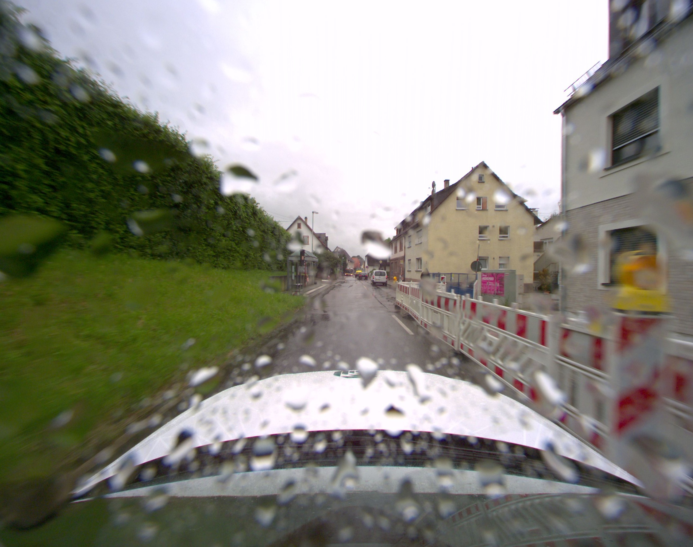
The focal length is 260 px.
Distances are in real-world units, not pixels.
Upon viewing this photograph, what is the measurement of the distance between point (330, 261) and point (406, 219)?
50.8 ft

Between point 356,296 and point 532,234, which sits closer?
point 356,296

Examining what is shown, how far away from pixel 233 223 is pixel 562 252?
13.1 m

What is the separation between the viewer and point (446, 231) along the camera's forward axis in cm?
2420

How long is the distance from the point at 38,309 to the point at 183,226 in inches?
265

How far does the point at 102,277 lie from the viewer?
16.0 ft

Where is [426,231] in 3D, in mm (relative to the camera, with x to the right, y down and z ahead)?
(7169, -3782, 24777)

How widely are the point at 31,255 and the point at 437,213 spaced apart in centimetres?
2443

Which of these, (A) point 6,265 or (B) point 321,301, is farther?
(B) point 321,301

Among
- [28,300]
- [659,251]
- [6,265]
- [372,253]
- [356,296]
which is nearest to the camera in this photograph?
[28,300]

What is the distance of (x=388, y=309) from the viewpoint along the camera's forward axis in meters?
10.5

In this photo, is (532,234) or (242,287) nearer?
(242,287)

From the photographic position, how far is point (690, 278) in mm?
4892

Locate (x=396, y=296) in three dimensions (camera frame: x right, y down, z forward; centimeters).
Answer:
(191, 103, 1099)

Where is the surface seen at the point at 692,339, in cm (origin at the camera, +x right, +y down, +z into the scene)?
(643, 125, 489)

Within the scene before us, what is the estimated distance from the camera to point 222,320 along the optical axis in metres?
6.10

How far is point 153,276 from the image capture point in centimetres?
627

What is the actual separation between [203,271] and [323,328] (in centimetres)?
473

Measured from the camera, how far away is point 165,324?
4.69m

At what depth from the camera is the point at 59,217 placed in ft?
18.5

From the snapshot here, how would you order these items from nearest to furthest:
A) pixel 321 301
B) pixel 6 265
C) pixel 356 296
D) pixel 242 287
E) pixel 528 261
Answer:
pixel 6 265 → pixel 242 287 → pixel 321 301 → pixel 356 296 → pixel 528 261

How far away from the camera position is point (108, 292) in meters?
4.67

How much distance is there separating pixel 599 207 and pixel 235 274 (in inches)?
487
